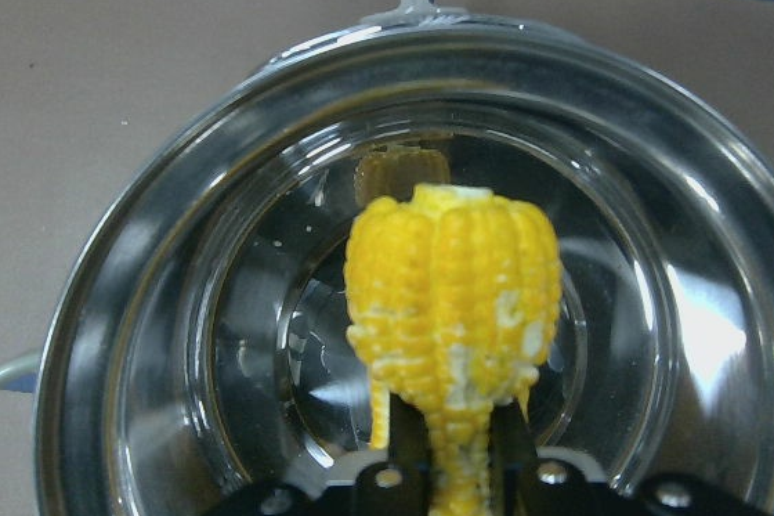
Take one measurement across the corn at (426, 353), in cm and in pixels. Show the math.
Actual size ≈ 4.1 cm
Edges: (357, 353), (546, 353)
Size in pixels = 546 - 357 = 189 px
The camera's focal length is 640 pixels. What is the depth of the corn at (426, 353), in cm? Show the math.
Distance from the camera = focal length · actual size / size in pixels = 640 · 4.1 / 189 = 13.9 cm
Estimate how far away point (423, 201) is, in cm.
14.9
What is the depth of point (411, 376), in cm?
13.3
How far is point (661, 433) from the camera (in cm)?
25.4
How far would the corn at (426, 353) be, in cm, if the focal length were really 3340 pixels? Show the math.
Distance from the camera = focal length · actual size / size in pixels = 3340 · 4.1 / 189 = 72.5 cm
